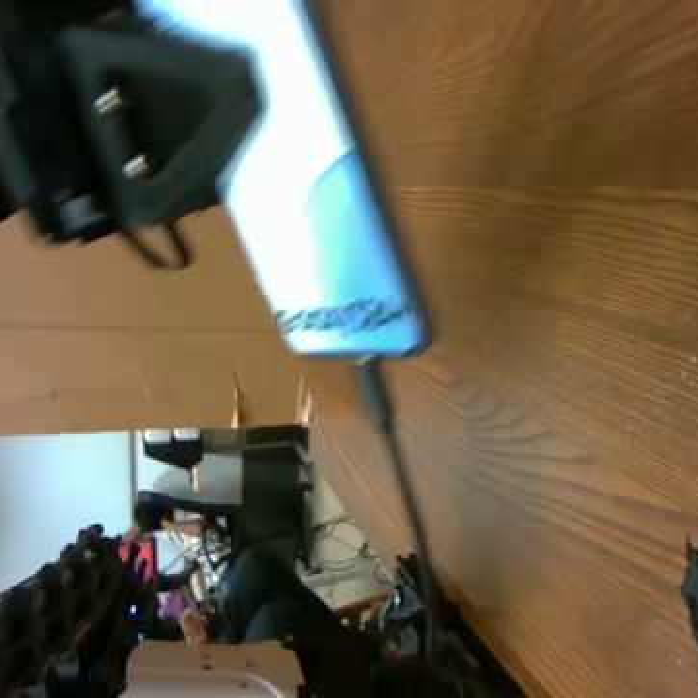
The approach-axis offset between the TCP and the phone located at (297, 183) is 11 cm.
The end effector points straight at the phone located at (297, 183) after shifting 4 cm to the left and 4 cm up.
